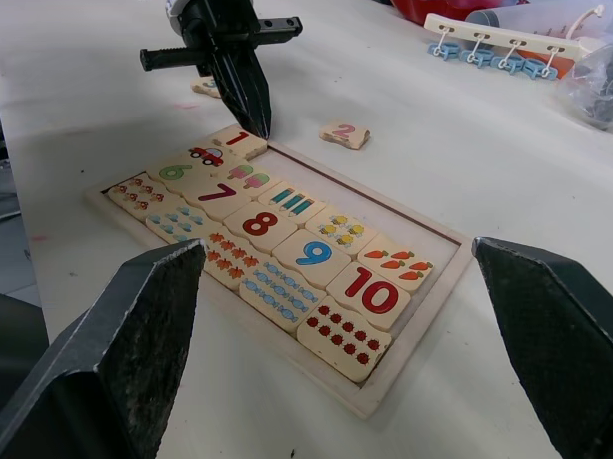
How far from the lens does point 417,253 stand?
219mm

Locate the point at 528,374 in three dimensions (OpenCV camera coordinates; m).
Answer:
(0.046, 0.030, 0.080)

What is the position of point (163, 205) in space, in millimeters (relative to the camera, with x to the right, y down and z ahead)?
(-83, -14, 225)

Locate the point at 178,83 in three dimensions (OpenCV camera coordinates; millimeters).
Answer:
(-119, -136, 356)

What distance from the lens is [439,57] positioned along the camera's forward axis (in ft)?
1.580

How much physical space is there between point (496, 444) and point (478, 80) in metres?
0.398

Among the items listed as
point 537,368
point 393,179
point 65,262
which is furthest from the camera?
point 393,179

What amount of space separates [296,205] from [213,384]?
0.116 m

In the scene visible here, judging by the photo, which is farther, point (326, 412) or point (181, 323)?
point (326, 412)

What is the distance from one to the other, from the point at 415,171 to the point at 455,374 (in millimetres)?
156

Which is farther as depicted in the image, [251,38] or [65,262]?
[251,38]

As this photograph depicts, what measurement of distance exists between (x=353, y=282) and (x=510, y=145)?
0.220 m

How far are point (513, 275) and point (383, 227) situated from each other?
14.8 centimetres

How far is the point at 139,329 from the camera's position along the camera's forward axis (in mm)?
65

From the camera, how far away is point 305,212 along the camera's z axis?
232 mm

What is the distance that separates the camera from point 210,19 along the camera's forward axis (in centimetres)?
26.2

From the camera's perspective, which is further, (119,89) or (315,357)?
(119,89)

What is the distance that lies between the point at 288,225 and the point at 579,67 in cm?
32.5

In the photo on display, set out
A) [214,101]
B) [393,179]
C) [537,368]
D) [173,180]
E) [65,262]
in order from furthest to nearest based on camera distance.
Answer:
[214,101], [393,179], [173,180], [65,262], [537,368]

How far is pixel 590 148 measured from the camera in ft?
1.114

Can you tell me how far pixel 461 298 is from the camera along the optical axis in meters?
0.199

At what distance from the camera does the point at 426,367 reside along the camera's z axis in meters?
0.169

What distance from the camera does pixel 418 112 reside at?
356 mm
